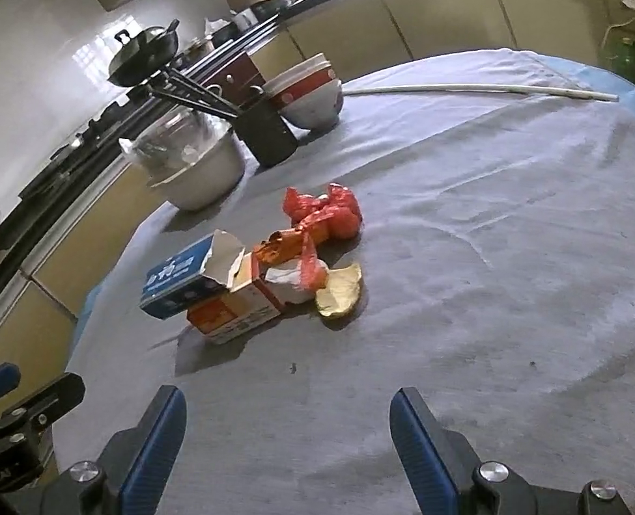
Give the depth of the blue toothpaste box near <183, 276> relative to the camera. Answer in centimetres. 31.8 cm.
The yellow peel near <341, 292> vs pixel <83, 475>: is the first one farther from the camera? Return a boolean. True
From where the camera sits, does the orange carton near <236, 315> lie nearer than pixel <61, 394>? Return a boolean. False
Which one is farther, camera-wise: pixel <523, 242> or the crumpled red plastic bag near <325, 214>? The crumpled red plastic bag near <325, 214>.
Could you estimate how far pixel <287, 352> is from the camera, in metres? 0.322 m.
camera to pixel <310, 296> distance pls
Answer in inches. 13.5 in.
